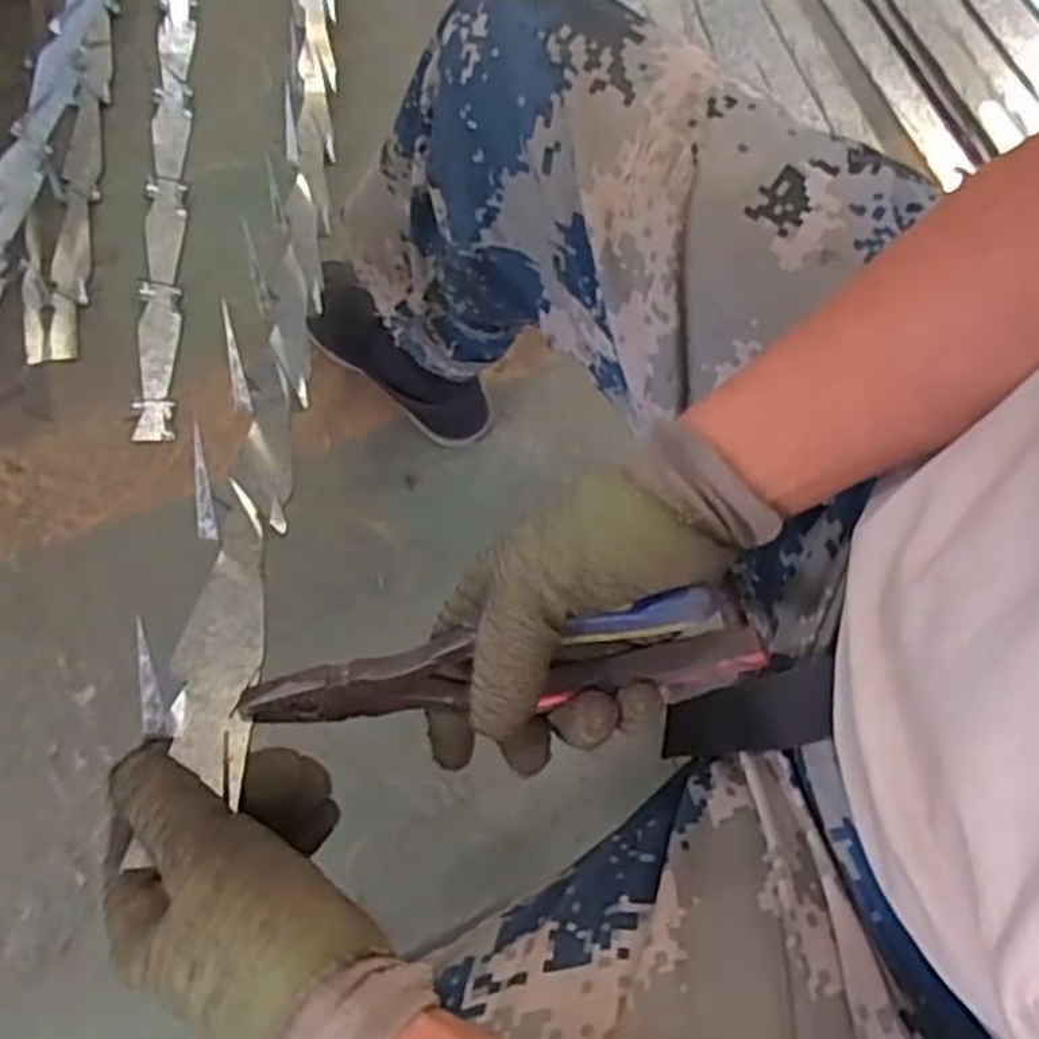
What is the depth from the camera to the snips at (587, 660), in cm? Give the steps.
Opposite edges: (249, 720), (755, 629)
True size parallel to the image plane ~ 21.9 cm
Size in the image = sqrt((755 - 249)**2 + (720 - 629)**2) = 514 px
Focal length ~ 900 px
Distance = focal length * true size / size in the image = 900 * 21.9 / 514 = 38.3 cm
